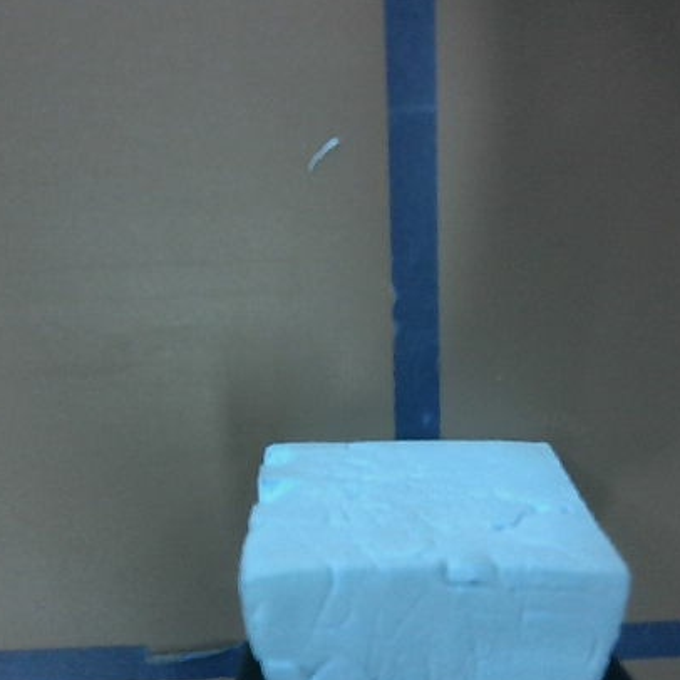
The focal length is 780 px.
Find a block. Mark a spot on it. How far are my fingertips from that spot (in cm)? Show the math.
Where the fingertips would meet: at (418, 648), depth ~ 16.0 cm
Block: at (432, 588), depth ~ 11.7 cm
Forward = object depth - fingertip depth = 11.7 - 16.0 = -4.3 cm
Right of the fingertips ~ -0.1 cm
Down from the fingertips ~ -2.5 cm
Total distance = sqrt(forward**2 + right**2 + down**2) = sqrt((-4.3)**2 + (-0.1)**2 + (-2.5)**2) = 5.0 cm
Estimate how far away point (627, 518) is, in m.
0.178
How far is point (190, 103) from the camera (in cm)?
15.4
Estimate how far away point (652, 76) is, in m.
0.154
